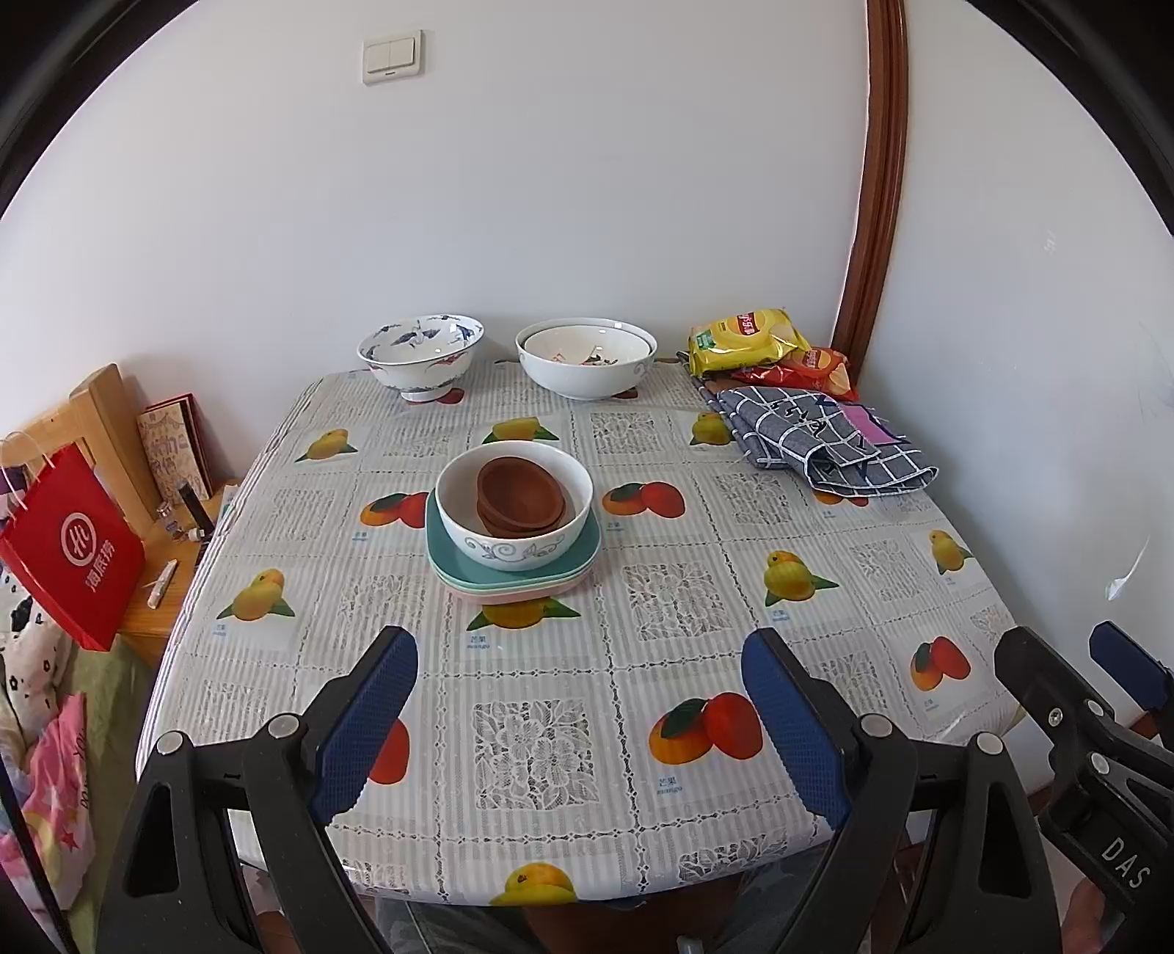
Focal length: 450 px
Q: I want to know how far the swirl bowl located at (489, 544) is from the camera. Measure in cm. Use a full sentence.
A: From the viewpoint of this photo, the swirl bowl located at (489, 544) is 30.9 cm away.
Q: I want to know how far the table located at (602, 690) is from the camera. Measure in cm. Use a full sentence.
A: From the viewpoint of this photo, the table located at (602, 690) is 30.6 cm away.
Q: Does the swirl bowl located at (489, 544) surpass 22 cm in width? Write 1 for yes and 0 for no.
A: 0
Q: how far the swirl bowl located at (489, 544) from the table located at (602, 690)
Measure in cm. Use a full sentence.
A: The direct distance between the swirl bowl located at (489, 544) and the table located at (602, 690) works out to 13.1 cm.
